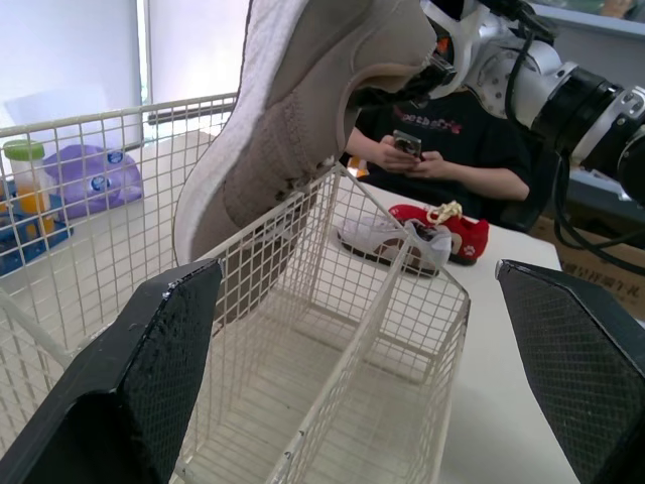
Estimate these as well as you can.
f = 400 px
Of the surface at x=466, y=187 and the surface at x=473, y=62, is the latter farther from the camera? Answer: No.
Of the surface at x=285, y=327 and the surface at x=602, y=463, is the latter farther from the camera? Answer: No.
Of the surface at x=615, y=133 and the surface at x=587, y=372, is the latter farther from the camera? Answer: No.
